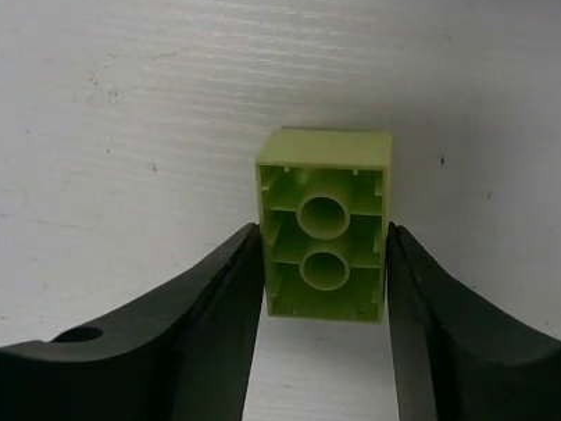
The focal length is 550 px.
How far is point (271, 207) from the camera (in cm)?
13.2
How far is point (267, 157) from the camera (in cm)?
12.9
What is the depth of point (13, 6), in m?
0.140
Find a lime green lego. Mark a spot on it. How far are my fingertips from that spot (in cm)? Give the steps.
Where the fingertips would meet: at (325, 238), depth ≈ 14.9 cm
Lime green lego: at (322, 179), depth ≈ 13.0 cm
Ahead = object depth − fingertip depth = 13.0 − 14.9 = -1.9 cm
Right of the fingertips ≈ 0.0 cm
Down from the fingertips ≈ -1.6 cm
Straight-line distance = √(ahead² + right² + down²) = √((-1.9)² + 0.0² + (-1.6)²) = 2.5 cm
